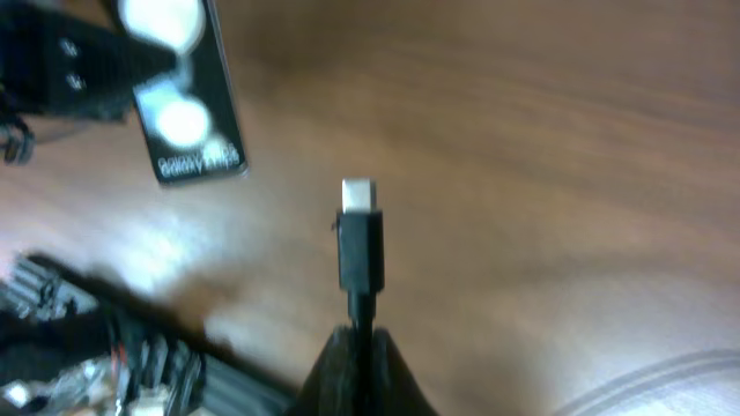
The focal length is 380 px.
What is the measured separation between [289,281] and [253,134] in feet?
0.531

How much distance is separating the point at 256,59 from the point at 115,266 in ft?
1.038

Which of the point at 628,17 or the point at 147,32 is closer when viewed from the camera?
the point at 147,32

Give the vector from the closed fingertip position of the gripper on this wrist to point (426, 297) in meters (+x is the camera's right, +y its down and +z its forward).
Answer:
(0.054, 0.047, 0.245)

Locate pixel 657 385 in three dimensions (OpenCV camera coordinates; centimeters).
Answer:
(21.9, 13.5, 28.0)

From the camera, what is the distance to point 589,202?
29.7cm

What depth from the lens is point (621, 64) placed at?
0.291 metres

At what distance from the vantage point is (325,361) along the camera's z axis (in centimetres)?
7.2

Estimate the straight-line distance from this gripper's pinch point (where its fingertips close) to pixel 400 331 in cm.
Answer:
26.7

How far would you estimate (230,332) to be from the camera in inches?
16.21

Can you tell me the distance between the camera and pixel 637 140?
286 millimetres

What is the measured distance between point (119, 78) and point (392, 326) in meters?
0.293

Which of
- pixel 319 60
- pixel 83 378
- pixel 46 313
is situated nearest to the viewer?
pixel 319 60

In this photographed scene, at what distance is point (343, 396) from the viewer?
0.198 feet

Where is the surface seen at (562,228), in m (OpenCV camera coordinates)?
(0.159, 0.017, 0.303)

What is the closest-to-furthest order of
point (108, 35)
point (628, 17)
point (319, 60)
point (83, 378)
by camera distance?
point (108, 35) → point (628, 17) → point (319, 60) → point (83, 378)

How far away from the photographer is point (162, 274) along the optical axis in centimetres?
44.6

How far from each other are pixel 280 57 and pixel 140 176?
0.762 feet

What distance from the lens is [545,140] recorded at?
308 millimetres

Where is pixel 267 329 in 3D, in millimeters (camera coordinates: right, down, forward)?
(-104, 130, 395)

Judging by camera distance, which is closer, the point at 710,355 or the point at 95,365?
the point at 710,355

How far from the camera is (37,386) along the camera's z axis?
35.1 centimetres

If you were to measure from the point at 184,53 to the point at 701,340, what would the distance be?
42.3 cm

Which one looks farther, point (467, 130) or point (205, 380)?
point (205, 380)

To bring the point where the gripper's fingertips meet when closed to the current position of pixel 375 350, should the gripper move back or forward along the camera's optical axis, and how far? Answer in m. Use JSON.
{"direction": "back", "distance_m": 0.017}

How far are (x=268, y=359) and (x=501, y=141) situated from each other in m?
0.317

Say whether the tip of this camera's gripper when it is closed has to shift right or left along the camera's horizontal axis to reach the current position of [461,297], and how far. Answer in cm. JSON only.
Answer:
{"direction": "right", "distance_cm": 8.4}
